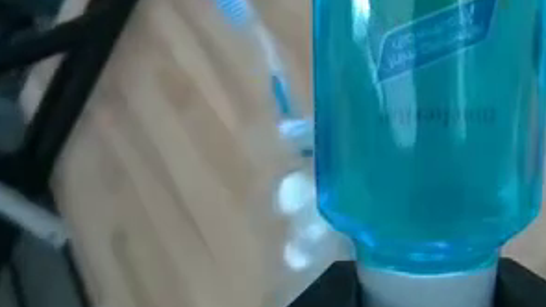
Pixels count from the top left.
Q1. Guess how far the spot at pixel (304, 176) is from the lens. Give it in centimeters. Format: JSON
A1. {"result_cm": 48.0}

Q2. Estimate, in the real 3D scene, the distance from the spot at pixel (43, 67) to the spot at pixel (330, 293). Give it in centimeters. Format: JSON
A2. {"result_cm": 86.8}

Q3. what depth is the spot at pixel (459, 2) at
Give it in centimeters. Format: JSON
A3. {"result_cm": 8.0}

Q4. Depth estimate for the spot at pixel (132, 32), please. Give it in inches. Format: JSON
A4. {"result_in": 29.3}

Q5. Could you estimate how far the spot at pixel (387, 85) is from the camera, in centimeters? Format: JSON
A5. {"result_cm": 8.4}

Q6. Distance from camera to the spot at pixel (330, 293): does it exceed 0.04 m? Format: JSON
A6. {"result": true}

